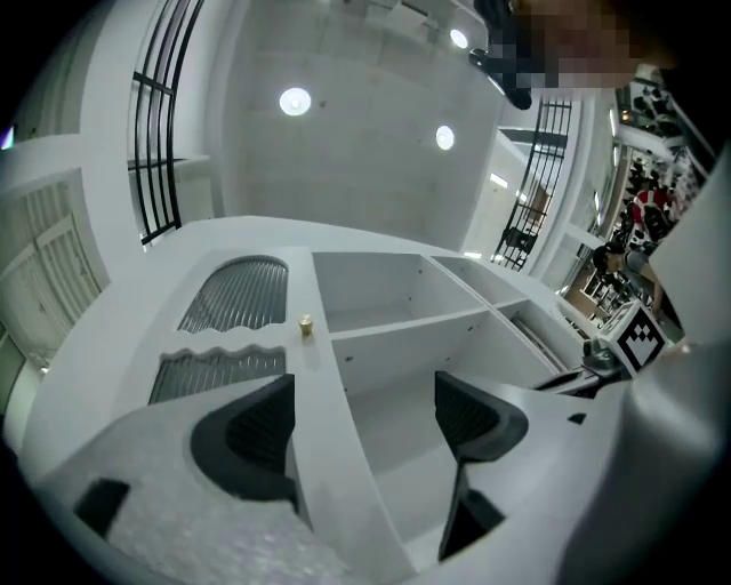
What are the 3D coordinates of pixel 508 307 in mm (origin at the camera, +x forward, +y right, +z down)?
(432, 433, 50)

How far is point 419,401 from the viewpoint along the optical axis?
0.40 metres

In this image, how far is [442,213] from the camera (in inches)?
191.45

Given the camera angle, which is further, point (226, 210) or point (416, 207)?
point (416, 207)

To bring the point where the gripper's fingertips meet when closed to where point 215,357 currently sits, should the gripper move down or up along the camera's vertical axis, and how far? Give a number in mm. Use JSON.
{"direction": "down", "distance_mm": 30}

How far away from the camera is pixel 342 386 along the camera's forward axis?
18.0 cm

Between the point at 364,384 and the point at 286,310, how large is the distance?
0.25m

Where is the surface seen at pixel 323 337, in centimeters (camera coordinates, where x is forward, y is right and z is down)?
(23.2, -5.8, 6.4)

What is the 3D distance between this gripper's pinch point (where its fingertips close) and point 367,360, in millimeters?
212

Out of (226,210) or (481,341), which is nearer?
(481,341)

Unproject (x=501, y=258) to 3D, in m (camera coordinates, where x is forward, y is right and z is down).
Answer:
(3.668, 3.454, -0.833)

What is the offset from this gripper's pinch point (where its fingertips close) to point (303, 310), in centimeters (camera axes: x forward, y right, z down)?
(15.7, -10.9, -2.3)

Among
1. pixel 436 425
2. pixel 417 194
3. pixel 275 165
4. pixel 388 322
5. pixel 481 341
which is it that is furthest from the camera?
pixel 417 194

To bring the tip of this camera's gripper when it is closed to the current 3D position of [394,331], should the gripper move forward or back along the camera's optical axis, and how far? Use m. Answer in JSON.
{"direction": "forward", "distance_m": 0.174}

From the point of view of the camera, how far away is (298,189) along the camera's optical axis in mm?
3549

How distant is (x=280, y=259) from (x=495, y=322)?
0.55 meters

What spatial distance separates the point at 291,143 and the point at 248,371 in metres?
4.52

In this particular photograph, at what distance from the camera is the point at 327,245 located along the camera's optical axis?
3.933ft

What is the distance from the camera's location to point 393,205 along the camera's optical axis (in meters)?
4.45

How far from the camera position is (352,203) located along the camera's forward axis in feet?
13.60

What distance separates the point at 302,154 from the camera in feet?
10.19

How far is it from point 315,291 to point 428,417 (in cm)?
40.9

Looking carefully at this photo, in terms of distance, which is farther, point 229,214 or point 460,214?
point 460,214

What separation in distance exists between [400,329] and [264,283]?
27.0 centimetres

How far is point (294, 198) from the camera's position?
143.45 inches

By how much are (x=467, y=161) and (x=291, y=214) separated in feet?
16.78

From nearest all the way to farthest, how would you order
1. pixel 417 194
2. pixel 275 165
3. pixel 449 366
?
pixel 449 366 < pixel 275 165 < pixel 417 194
